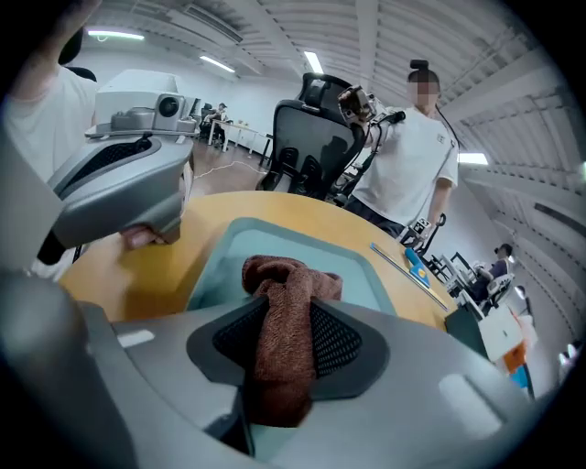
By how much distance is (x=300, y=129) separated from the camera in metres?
0.631

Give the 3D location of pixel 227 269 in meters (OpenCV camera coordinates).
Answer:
(-0.064, 0.041, 0.130)

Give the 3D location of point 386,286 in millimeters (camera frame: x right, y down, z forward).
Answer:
(181, 107, 220)

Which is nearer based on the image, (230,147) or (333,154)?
(333,154)

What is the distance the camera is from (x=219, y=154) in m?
3.046

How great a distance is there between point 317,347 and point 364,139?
0.686 m

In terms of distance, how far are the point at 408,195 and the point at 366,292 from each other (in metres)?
0.622

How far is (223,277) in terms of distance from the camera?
4.83 inches

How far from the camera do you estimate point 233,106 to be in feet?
10.834

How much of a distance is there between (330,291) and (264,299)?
0.200ft

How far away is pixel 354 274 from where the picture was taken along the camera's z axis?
21.0 centimetres

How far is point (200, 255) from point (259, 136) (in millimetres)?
4715

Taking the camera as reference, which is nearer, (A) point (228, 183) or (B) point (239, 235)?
(B) point (239, 235)

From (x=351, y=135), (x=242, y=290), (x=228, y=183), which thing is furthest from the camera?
(x=228, y=183)

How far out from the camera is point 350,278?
0.653ft

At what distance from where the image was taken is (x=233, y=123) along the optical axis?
353.5 centimetres

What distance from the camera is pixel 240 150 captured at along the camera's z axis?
4016 mm
